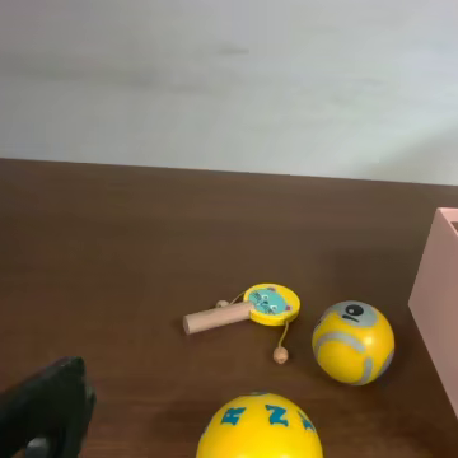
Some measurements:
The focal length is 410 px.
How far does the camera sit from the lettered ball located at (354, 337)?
About 27.3 cm.
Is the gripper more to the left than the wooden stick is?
Nope.
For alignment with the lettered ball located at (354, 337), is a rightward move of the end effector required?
Yep.
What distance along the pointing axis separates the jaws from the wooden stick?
About 19.3 cm.
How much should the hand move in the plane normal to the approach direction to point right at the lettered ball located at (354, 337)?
4.2 cm right, 11.2 cm down.
